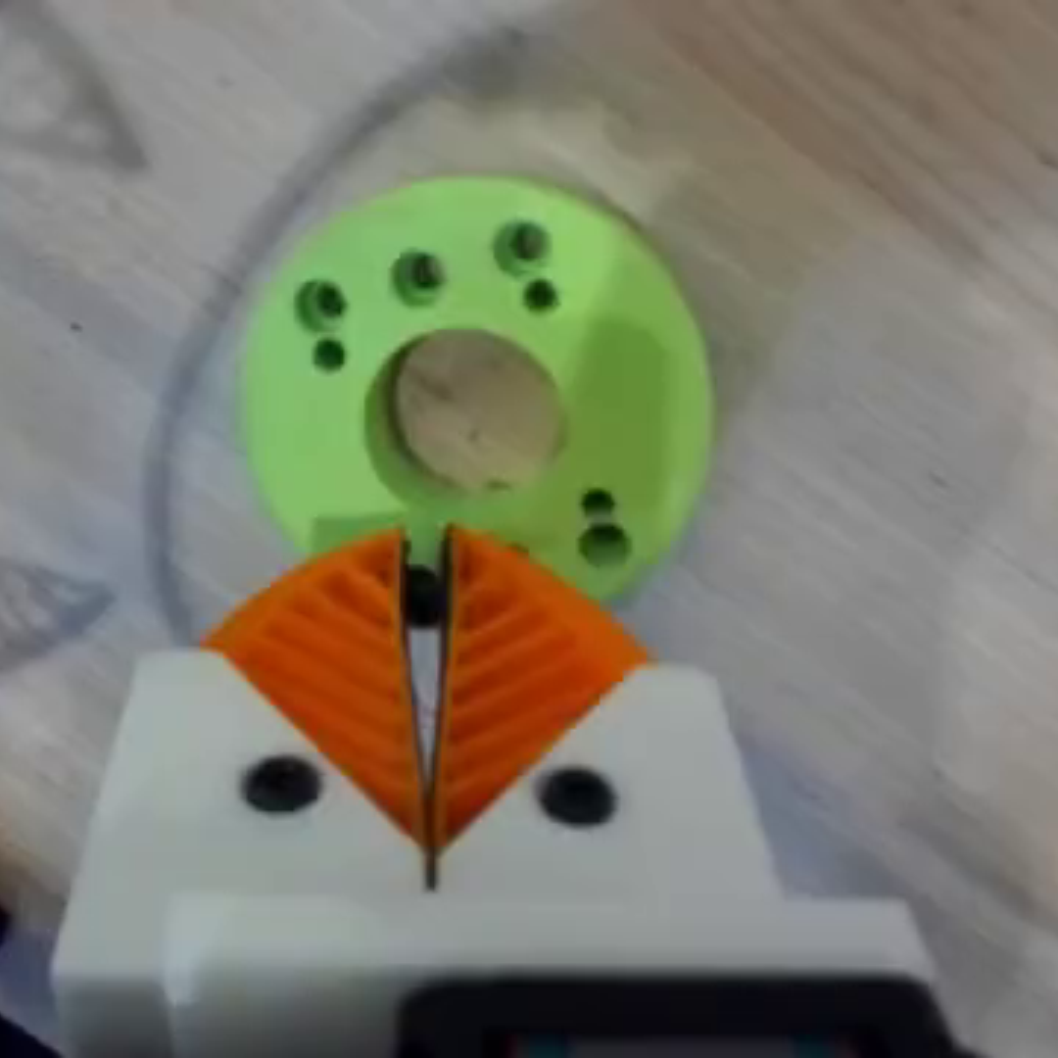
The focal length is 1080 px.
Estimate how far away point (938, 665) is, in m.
0.22
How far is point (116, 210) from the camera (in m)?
0.22
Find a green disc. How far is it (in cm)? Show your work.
Position in the image: (495, 254)
Edge pixels: (249, 340), (708, 411)
Size in pixels = √((708 − 249)² + (411 − 340)²) = 464 px
Physical size ≈ 8.5 cm
Distance from the camera = focal length × physical size ÷ size in pixels = 1080 × 8.5 ÷ 464 = 19.8 cm
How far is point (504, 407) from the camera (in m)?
0.21
